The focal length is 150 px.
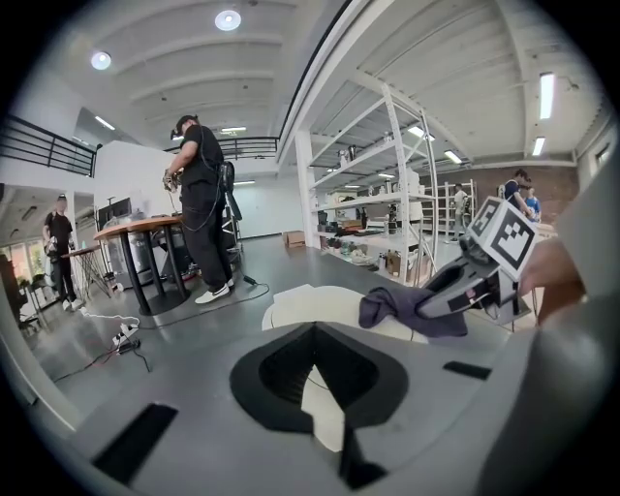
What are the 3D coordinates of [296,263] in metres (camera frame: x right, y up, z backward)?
(-0.202, -0.179, -2.004)

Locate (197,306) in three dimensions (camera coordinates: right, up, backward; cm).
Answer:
(-96.8, -47.9, -100.6)

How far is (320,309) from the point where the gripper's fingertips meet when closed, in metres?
0.222

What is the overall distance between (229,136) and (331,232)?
7.181 meters

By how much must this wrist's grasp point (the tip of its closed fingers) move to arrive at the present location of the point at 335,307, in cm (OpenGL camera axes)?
(4.6, -7.6, -20.3)

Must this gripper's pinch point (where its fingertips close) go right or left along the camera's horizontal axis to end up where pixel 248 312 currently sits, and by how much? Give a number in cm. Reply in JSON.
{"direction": "left", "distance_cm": 45.8}

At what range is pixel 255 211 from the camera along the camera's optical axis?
17.740 feet

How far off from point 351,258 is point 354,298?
6.540 feet

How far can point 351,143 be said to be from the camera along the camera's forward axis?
1736 millimetres

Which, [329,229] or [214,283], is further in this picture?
[329,229]

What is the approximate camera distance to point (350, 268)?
162.4 cm

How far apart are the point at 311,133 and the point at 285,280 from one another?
133.70 inches

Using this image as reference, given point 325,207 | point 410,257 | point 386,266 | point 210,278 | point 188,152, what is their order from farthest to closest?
point 325,207 > point 386,266 > point 410,257 > point 210,278 > point 188,152

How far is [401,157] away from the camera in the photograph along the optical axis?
2.990 feet

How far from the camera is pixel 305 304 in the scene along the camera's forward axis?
12.91 inches

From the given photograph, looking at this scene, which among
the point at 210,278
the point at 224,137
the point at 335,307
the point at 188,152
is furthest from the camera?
the point at 224,137

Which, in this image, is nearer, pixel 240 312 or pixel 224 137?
pixel 240 312

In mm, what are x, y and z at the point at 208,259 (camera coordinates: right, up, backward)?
(-840, -74, -1050)

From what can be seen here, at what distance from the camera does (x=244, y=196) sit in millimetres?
5137

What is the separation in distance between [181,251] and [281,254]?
1.582 meters

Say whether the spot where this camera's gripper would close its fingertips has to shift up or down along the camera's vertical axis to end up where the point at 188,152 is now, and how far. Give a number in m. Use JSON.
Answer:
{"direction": "up", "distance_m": 0.766}

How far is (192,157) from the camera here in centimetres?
80.8

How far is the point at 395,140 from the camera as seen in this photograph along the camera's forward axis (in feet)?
2.948

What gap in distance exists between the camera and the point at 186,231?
37.93 inches

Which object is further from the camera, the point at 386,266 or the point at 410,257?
the point at 386,266

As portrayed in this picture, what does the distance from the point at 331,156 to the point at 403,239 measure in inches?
73.91

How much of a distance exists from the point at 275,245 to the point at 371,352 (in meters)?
3.619
